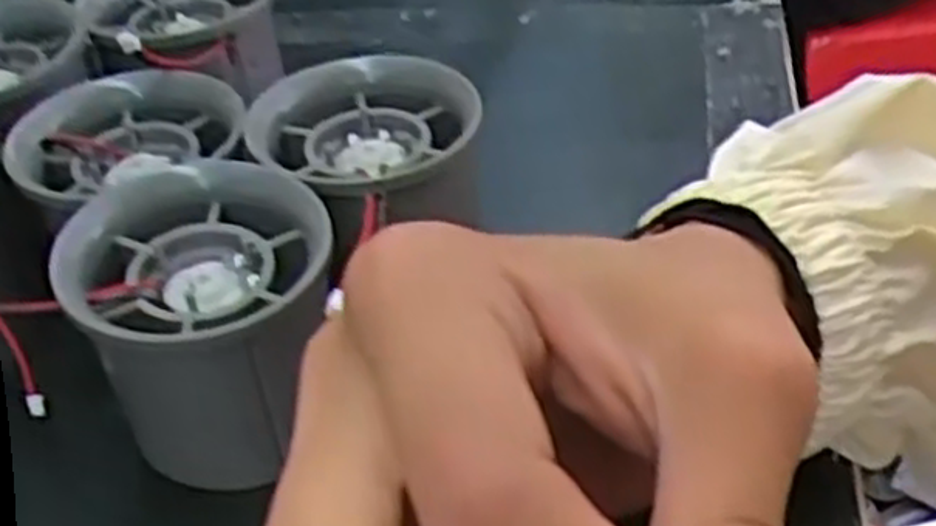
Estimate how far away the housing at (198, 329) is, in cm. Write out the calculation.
Opposite edges: (198, 159), (198, 489)
Actual size ≈ 7.3 cm
Size in pixels = 489 − 159 = 330 px
Focal length ≈ 1130 px
Depth = focal length × actual size / size in pixels = 1130 × 7.3 / 330 = 25.0 cm
